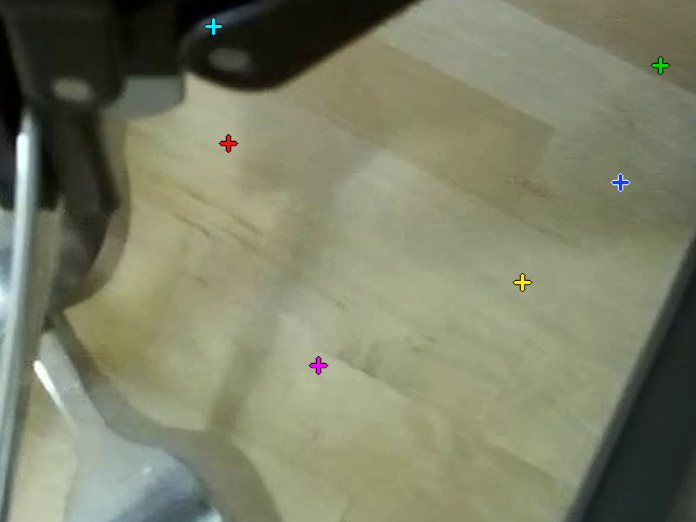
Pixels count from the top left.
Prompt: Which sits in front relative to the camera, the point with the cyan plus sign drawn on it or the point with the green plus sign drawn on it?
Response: the point with the cyan plus sign drawn on it

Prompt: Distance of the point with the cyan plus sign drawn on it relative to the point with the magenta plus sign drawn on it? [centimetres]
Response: roughly 12.4 cm

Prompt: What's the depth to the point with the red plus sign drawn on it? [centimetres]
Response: roughly 24.4 cm

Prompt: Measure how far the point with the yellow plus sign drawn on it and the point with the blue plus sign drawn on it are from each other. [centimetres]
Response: roughly 3.3 cm

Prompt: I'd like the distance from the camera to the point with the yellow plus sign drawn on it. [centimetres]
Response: roughly 24.0 cm

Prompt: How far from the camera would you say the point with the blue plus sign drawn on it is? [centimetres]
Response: roughly 25.0 cm

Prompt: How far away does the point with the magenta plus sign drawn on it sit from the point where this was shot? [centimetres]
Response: roughly 23.0 cm

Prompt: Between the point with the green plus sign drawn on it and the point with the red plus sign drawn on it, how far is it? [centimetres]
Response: roughly 10.0 cm

